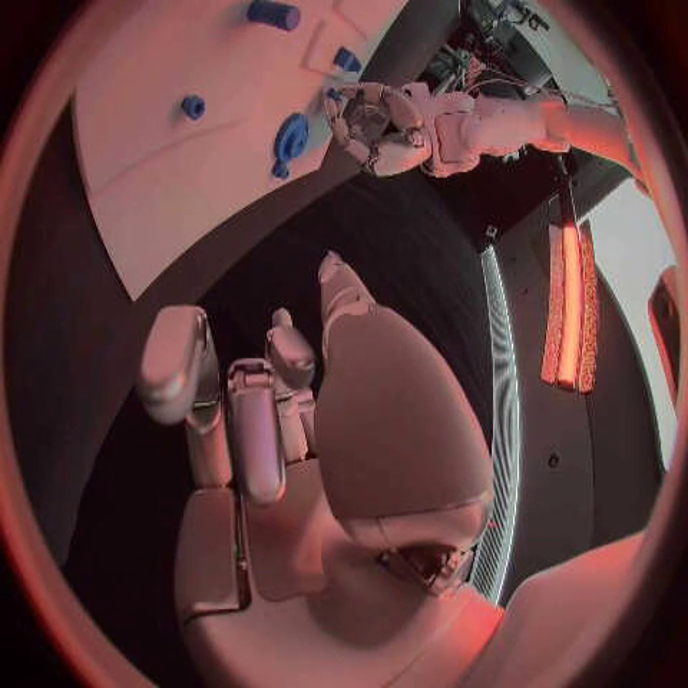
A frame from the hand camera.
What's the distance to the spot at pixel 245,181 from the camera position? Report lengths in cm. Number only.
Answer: 20.2
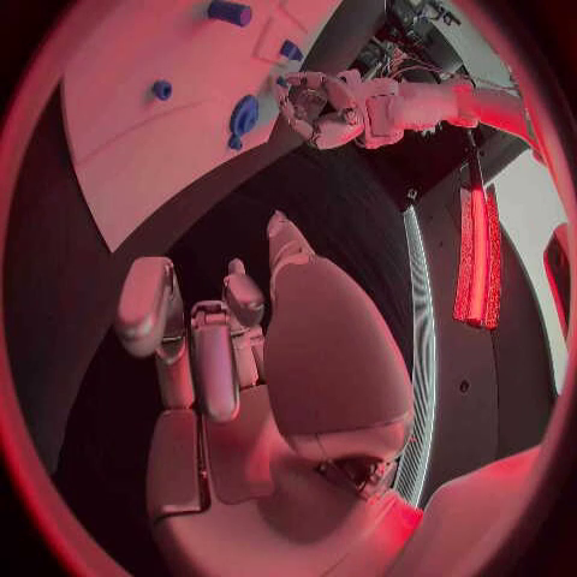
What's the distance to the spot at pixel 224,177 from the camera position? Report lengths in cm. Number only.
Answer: 30.8
